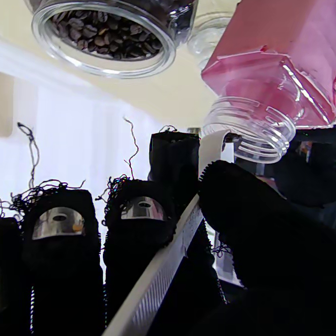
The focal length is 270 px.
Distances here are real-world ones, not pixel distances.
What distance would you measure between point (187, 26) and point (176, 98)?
0.51 metres

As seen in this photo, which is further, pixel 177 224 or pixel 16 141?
pixel 16 141

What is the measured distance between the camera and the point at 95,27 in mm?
194

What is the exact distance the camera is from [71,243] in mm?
66

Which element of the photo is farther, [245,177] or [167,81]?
[167,81]

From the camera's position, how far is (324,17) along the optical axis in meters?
0.16

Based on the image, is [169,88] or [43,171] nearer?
[43,171]

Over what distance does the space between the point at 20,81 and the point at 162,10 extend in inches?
16.51

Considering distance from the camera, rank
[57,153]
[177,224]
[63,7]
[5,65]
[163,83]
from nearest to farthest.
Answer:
[177,224], [63,7], [5,65], [57,153], [163,83]

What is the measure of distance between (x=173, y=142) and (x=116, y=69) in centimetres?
13.6

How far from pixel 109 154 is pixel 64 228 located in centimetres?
62.5

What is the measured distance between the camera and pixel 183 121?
889 mm

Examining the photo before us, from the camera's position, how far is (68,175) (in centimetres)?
55.4

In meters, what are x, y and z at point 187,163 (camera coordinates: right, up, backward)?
(0.007, 0.002, -0.110)

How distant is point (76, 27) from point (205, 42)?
22.4cm

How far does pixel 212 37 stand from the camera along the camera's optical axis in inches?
14.31

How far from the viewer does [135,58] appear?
0.21 metres

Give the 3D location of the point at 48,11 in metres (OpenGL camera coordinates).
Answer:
(-0.068, 0.090, -0.147)

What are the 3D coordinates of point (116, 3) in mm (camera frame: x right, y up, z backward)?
(-28, 89, -144)

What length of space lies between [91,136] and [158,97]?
0.20 meters

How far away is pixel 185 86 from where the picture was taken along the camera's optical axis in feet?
1.97

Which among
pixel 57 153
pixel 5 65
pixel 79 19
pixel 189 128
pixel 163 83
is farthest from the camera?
pixel 189 128

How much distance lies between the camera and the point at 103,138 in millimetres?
661
